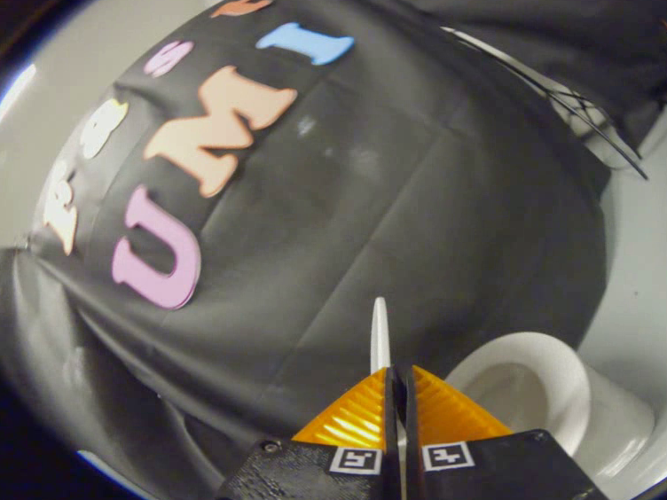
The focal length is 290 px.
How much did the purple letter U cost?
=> I can't tell its price from the photo.
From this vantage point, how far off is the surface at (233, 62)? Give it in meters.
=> Approximately 0.672 metres.
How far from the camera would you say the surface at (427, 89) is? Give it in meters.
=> Approximately 0.561 metres.
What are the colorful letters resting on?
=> A black cloth-like sheet
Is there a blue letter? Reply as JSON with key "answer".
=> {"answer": "yes"}
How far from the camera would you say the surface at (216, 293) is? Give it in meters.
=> Approximately 0.650 metres.
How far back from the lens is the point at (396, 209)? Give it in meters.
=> Approximately 0.569 metres.
